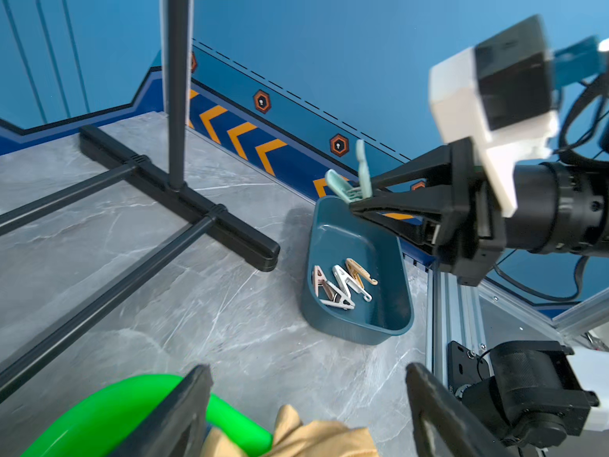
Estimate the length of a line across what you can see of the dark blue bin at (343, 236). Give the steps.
True size ≈ 16.8 cm
Edges: (306, 264), (406, 279)
Size in the image = √((406 - 306)² + (279 - 264)²) = 101 px
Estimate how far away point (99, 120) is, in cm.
52.6
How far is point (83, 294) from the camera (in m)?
0.308
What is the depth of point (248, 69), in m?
0.564
